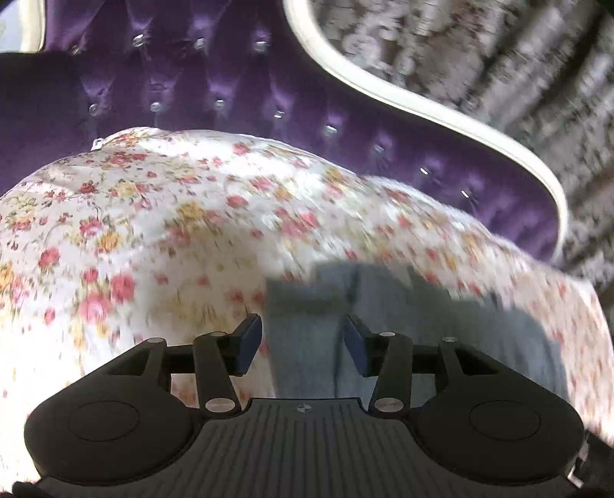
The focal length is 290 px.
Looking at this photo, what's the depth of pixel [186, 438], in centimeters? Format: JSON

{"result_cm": 5}

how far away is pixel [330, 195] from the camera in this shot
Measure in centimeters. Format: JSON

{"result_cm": 36}

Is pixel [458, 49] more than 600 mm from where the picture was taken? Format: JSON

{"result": false}

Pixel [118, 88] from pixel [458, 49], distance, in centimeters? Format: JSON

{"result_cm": 56}

